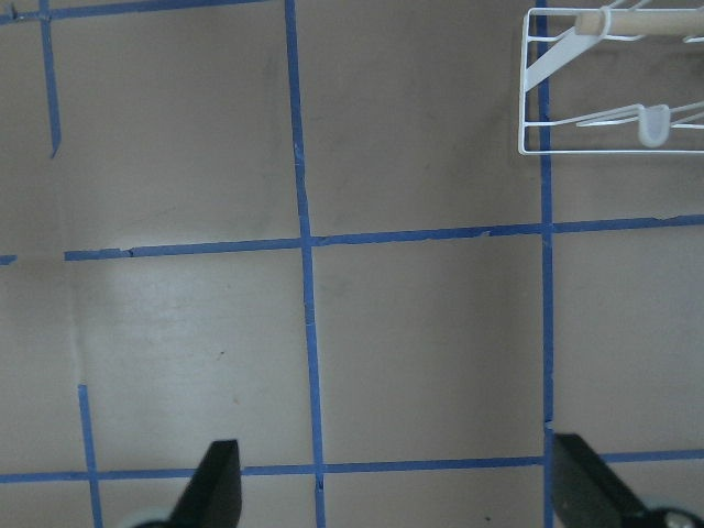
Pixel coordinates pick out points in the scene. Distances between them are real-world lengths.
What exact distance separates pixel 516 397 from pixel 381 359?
0.144 metres

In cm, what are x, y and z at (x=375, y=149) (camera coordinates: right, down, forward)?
(1.7, -11.0, 49.8)

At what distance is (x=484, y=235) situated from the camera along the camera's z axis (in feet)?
1.650

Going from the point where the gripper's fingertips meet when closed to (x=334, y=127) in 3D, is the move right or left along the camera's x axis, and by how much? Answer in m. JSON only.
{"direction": "left", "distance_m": 0.034}

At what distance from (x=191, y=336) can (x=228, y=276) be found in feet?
0.242

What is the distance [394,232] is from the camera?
50.6 centimetres

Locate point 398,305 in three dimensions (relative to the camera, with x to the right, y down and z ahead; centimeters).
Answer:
(4.1, 4.5, 51.4)

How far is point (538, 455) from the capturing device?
525 mm

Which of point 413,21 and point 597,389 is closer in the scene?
point 413,21

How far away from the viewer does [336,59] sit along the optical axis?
1.610ft

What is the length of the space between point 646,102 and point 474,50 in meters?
0.171

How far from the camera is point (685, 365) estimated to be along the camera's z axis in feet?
1.669

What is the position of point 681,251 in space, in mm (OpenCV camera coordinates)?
(317, -9, 497)

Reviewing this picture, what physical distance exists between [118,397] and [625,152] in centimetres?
56.9

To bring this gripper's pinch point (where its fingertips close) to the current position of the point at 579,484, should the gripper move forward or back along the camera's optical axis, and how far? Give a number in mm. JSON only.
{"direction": "back", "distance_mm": 33}

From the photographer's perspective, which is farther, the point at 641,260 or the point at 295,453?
the point at 295,453

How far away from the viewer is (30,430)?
0.544m

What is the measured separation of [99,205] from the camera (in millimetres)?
515

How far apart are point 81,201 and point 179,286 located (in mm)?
131

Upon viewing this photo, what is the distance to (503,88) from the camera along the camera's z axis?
487mm

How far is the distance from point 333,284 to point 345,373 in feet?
0.307

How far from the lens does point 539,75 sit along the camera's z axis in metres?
0.436

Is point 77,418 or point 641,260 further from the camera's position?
point 77,418

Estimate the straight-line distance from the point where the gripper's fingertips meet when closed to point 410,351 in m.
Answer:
0.363

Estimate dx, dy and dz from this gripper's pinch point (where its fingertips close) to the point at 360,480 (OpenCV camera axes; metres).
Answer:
(-0.009, 0.171, 0.376)
